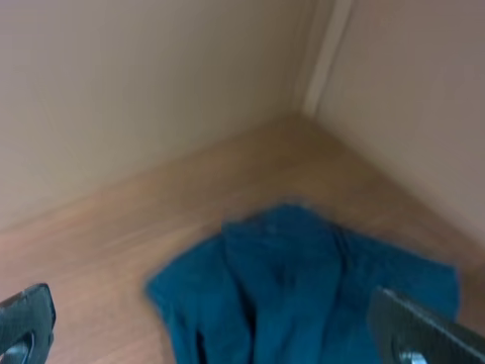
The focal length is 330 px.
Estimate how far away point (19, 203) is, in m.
0.460
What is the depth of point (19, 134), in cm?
39.1
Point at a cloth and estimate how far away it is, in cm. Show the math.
Location: (260, 296)
Opposite edges: (148, 284), (457, 284)
Apparent span = 457 − 148 = 309 px
Actual span ≈ 38.2 cm
Depth = focal length × actual span ÷ apparent span = 330 × 38.2 ÷ 309 = 40.8 cm
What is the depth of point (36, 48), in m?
0.337
